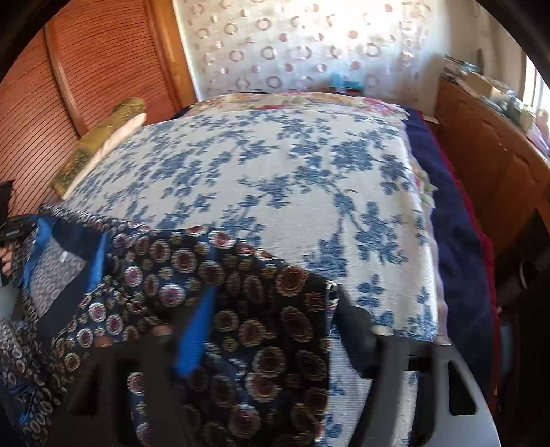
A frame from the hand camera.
**Question:** What's the range from the camera to point (385, 75) (cm)?
**Answer:** Estimated at 134.9 centimeters.

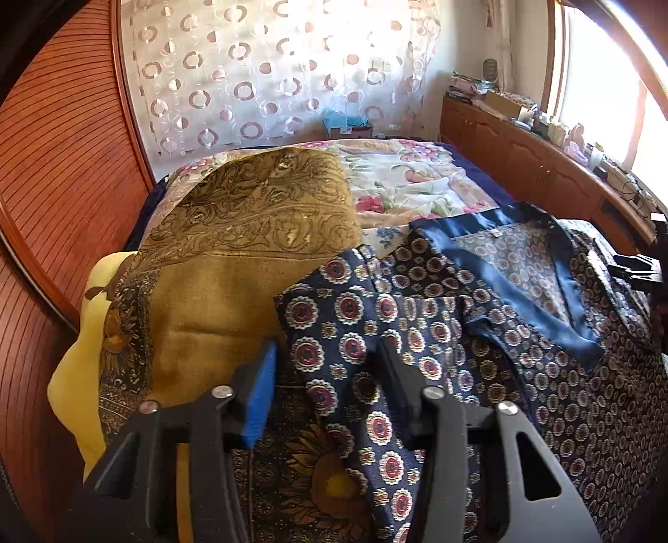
**Question:** What's the range from the camera to point (275, 437) (cm)?
**Answer:** Estimated at 9.2 centimeters.

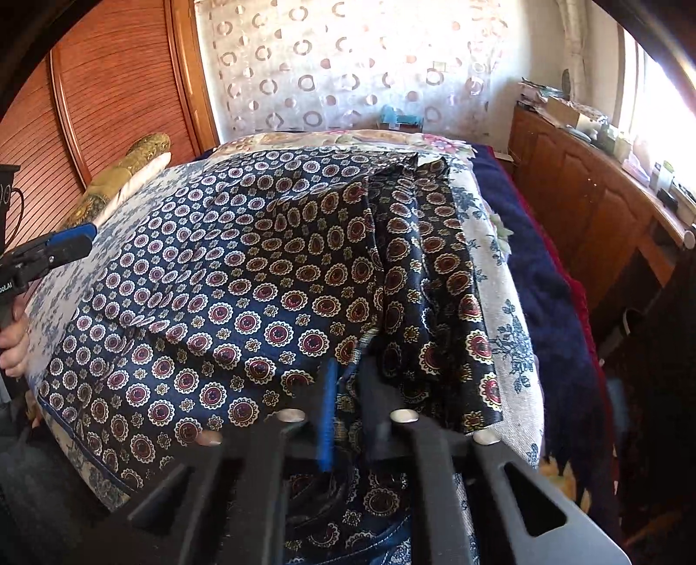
**Question:** What's the range from the camera to point (306, 94) (cm)?
**Answer:** Estimated at 159.8 centimeters.

